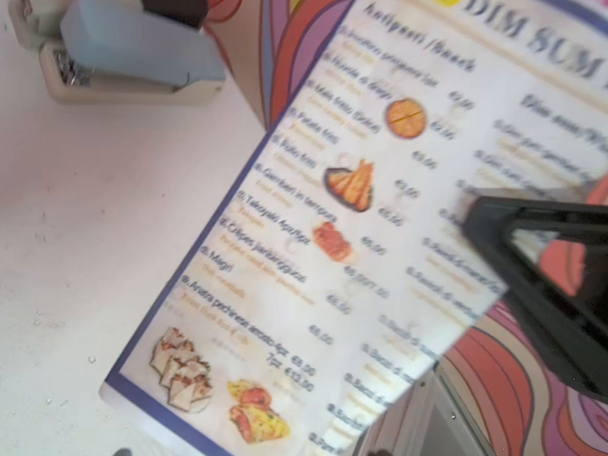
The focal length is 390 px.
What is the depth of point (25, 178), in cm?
26.7
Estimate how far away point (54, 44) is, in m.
0.292
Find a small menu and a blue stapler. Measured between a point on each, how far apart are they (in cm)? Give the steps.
Small menu: pixel (480, 83), depth ~ 15.0 cm
Blue stapler: pixel (124, 54), depth ~ 27.8 cm
Offset in the image plane ~ 19.2 cm
Depth offset = 27.8 - 15.0 = 12.8 cm
Distance = sqrt(offset in the image plane**2 + depth offset**2) = sqrt(19.2**2 + 12.8**2) = 23.1 cm
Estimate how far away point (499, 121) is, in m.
0.149
